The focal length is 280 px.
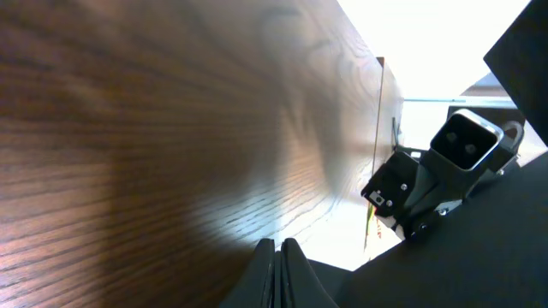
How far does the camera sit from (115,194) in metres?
0.134

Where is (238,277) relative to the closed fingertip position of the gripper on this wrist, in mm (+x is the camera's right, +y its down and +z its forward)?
(-32, 75, 149)

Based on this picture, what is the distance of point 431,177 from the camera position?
0.857 ft

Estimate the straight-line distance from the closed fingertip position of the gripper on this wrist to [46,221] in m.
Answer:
0.092

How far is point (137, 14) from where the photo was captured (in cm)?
13.5

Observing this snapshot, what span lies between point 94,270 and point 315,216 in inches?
13.24

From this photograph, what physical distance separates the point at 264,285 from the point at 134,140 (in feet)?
0.363

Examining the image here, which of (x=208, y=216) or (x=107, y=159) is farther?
(x=208, y=216)

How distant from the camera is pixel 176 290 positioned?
7.03 inches

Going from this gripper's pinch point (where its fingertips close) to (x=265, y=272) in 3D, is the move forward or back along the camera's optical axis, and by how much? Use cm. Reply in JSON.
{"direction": "back", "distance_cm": 2.7}

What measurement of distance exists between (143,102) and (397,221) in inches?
7.75

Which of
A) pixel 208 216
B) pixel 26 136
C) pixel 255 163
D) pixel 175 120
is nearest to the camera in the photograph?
pixel 26 136

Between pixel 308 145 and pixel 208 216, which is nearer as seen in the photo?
pixel 208 216

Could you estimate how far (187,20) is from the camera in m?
0.163

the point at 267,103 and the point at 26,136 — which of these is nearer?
the point at 26,136

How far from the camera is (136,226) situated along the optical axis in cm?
14.7

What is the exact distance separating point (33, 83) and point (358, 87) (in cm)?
58.7

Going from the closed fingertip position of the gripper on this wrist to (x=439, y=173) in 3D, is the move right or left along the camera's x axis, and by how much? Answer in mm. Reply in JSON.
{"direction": "right", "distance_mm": 156}

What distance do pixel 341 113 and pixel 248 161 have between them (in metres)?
0.309

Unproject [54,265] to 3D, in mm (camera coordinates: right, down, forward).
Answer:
(-92, 46, 113)

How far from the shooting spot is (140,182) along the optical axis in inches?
5.78

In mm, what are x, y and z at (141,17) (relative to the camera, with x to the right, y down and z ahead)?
(-67, -68, 137)

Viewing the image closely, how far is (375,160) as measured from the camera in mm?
994

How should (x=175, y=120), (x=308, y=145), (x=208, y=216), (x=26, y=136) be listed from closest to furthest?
1. (x=26, y=136)
2. (x=175, y=120)
3. (x=208, y=216)
4. (x=308, y=145)

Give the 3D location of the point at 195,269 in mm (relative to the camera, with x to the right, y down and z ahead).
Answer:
(-56, 81, 193)

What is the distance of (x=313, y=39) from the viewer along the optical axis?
1.147 ft

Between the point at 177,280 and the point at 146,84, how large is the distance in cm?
12.3
